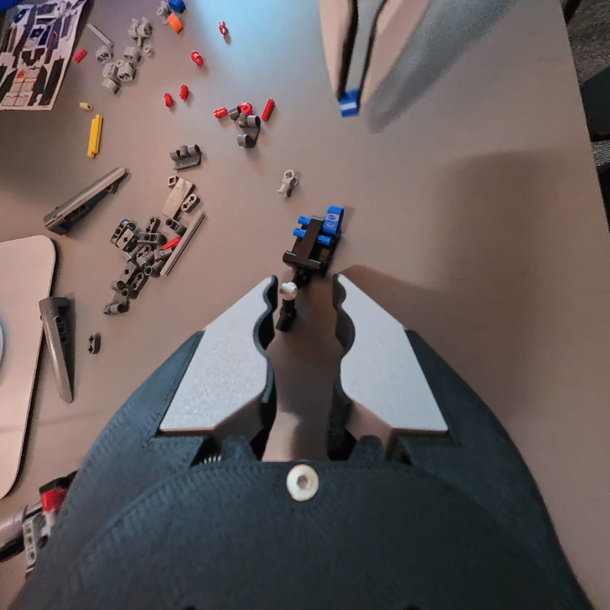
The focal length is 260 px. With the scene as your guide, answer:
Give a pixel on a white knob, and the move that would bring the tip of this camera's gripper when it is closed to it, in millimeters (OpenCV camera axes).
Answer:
(288, 290), offset (-9, 8, -10)

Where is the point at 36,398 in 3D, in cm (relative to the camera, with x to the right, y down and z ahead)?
(-22.4, 7.8, 21.3)

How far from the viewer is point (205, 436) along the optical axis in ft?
0.202

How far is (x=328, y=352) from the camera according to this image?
0.488 ft

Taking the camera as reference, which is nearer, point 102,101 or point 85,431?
point 85,431

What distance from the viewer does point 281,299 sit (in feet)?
0.535

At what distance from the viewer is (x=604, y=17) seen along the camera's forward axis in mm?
805

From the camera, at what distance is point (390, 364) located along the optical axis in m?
0.080

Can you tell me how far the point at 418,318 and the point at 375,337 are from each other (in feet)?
0.196

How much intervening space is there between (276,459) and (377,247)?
13.6 cm

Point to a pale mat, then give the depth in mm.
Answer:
[23,329], 228 mm

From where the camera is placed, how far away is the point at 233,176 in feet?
0.625

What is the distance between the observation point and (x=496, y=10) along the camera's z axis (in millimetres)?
152

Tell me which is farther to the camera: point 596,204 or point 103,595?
point 596,204

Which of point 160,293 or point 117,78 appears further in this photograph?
point 117,78

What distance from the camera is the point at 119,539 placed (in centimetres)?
4.2

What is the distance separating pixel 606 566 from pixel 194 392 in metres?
0.173

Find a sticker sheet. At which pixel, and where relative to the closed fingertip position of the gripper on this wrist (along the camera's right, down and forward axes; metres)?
[29, 56], offset (-0.334, -0.286, 0.159)

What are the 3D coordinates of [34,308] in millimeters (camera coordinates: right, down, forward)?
(-241, 4, 228)

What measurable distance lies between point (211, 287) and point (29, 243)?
0.215 meters

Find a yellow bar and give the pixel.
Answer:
(94, 135)

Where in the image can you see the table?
(429, 204)
